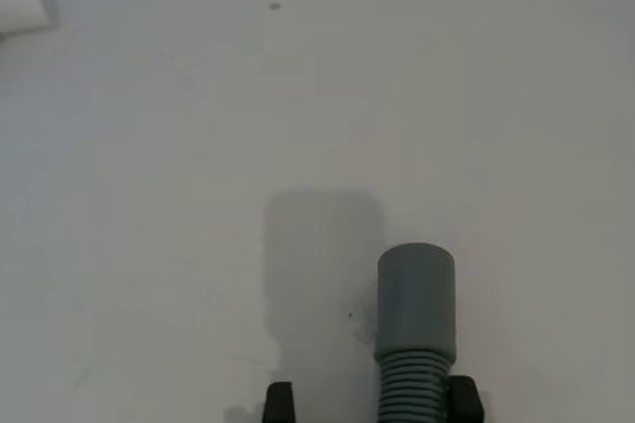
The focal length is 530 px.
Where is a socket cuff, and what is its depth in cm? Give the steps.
Position in the image: (415, 304)
Edges: (378, 301), (454, 303)
Span in pixels = sqrt((454 - 378)^2 + (303 - 301)^2) = 76 px
Real span ≈ 2.4 cm
Depth = focal length * real span / span in pixels = 530 * 2.4 / 76 = 16.7 cm
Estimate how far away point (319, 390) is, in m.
0.182
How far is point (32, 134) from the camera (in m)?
0.210
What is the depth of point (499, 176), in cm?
22.4
